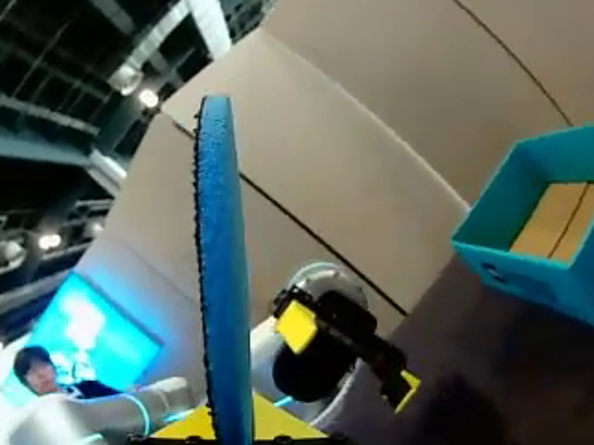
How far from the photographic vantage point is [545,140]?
2.198 ft

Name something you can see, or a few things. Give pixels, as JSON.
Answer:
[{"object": "insole", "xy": [219, 410]}]

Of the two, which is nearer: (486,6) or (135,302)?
(486,6)

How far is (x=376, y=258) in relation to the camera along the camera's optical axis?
5.778 feet

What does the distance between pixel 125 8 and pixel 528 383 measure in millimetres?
5800

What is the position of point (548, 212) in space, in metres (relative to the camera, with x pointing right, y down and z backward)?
(0.554, -0.034, -0.717)

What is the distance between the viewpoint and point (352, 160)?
1.833 meters

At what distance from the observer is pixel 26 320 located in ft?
16.754

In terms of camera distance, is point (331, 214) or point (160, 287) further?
point (160, 287)

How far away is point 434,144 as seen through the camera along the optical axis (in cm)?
193.1

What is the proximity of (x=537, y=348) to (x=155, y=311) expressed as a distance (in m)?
1.879

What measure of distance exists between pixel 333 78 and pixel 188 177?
2.978ft

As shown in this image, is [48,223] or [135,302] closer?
[135,302]

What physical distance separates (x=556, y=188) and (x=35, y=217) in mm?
6737

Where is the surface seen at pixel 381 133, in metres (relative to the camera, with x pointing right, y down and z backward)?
(0.442, -0.460, -1.934)

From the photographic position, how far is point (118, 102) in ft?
19.060

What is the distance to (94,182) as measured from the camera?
19.140ft

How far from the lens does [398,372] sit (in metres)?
0.294
